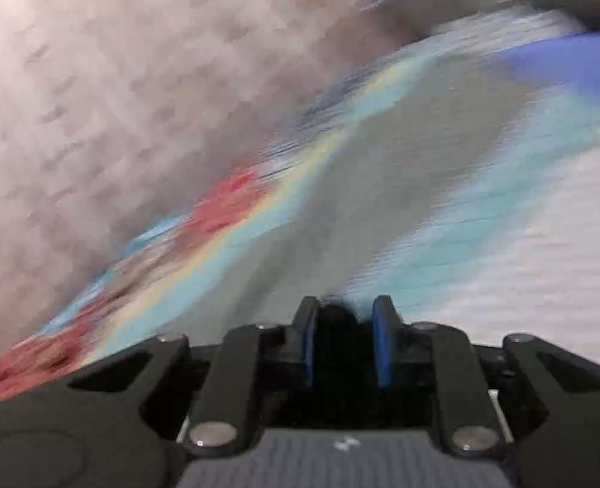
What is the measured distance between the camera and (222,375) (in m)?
0.07

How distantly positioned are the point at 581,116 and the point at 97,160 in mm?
1290

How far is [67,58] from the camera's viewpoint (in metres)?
1.15

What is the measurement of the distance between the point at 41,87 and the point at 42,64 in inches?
2.95

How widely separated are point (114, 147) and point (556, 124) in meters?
1.22

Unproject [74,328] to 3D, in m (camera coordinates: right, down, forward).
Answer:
(-0.652, 0.252, 1.158)

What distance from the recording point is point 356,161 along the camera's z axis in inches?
23.12

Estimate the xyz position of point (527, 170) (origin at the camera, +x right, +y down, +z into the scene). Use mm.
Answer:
(221, -69, 393)

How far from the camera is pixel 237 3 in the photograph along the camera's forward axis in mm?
1151

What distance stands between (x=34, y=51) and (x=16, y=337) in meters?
1.05

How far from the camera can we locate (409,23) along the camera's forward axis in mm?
1068

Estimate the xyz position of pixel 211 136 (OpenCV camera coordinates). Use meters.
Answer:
(-0.267, -0.316, 1.295)

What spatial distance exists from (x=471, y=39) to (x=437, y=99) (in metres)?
0.12

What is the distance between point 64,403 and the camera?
63 mm

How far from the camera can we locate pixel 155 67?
1.20 m

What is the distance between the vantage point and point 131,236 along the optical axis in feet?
4.50

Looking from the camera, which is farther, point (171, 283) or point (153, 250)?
point (153, 250)

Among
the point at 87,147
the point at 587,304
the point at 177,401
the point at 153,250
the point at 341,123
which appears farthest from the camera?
the point at 87,147

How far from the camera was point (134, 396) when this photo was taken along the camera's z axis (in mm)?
68

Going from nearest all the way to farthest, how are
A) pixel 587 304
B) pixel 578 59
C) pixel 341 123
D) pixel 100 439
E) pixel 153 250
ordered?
1. pixel 100 439
2. pixel 587 304
3. pixel 578 59
4. pixel 341 123
5. pixel 153 250

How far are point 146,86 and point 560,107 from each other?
3.739ft

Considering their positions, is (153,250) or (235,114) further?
(235,114)

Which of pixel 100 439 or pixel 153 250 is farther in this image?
pixel 153 250
